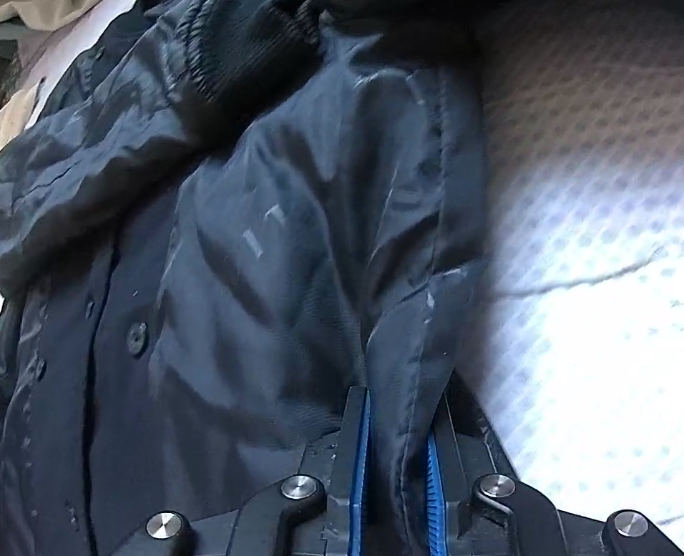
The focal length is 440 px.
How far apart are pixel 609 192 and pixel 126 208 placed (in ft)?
0.83

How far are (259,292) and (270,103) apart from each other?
0.333ft

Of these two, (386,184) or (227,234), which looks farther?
(227,234)

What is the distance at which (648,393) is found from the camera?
93 millimetres

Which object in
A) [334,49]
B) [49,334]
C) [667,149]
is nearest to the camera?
[667,149]

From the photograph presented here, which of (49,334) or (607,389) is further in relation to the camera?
(49,334)

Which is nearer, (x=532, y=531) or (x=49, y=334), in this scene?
(x=532, y=531)

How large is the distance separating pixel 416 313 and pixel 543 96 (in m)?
0.09

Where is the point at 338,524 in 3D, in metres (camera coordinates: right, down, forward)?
(-0.001, 0.042, 0.068)

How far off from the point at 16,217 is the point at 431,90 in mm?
339

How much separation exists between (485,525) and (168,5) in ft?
1.51

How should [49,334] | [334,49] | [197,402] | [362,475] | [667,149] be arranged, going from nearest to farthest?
1. [362,475]
2. [667,149]
3. [197,402]
4. [334,49]
5. [49,334]

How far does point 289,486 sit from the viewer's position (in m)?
0.07

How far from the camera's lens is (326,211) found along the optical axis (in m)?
0.13

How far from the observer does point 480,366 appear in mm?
123

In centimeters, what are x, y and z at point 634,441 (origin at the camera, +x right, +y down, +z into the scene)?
(7.5, 4.3, 9.1)

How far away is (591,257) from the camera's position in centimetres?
11.3

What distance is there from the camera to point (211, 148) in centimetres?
20.8

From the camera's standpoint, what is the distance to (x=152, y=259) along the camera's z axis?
207mm

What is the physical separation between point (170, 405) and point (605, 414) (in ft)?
0.47

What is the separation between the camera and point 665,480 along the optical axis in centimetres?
8.2

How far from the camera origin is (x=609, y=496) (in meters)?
0.09

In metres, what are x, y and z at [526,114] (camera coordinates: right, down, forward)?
(0.062, -0.057, 0.134)
